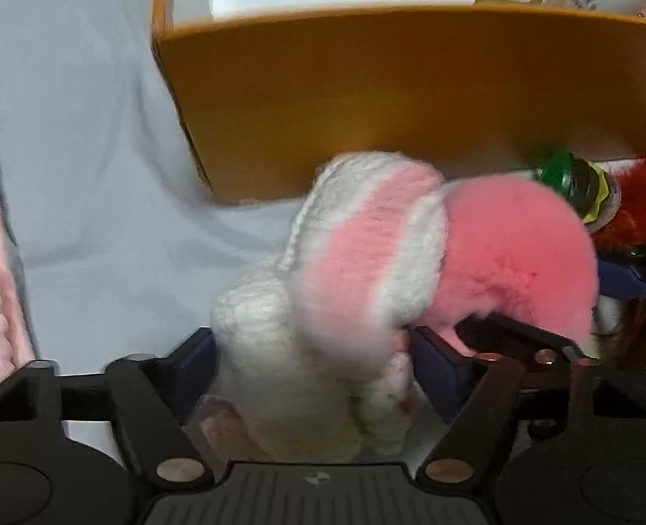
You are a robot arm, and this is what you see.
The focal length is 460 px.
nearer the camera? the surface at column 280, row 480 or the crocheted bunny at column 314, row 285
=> The surface at column 280, row 480.
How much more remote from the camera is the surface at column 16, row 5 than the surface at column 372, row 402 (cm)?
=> 11.9 centimetres.
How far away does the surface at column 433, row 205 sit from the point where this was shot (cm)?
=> 12.9 centimetres.
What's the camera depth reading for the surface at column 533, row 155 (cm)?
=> 19.8 centimetres.
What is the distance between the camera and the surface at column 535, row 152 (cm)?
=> 19.5 centimetres.
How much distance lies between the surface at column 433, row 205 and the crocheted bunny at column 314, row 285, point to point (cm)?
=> 4.2 centimetres.
